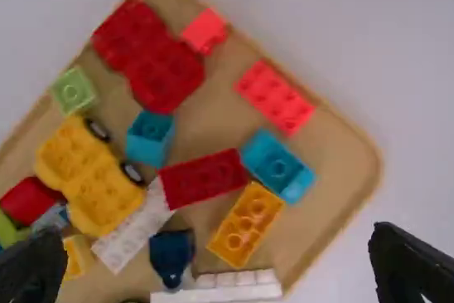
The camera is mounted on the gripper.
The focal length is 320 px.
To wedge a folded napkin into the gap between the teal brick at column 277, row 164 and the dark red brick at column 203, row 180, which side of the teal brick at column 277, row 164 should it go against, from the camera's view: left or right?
Left.

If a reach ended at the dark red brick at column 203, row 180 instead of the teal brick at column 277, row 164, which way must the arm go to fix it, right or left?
Right.

